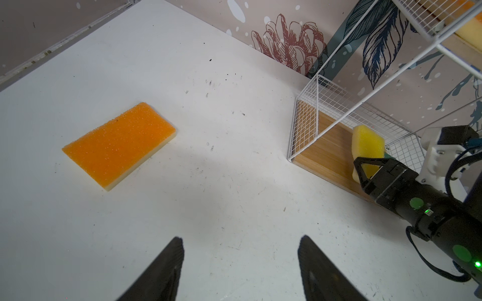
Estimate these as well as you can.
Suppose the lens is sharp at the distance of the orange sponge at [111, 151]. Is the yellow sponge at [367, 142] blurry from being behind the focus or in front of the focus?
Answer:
Behind the focus
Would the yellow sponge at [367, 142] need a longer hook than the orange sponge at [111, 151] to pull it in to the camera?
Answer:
Yes
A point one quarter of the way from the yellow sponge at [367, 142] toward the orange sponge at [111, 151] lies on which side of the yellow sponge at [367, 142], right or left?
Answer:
Left
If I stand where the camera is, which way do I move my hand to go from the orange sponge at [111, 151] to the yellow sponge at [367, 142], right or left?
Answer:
Right
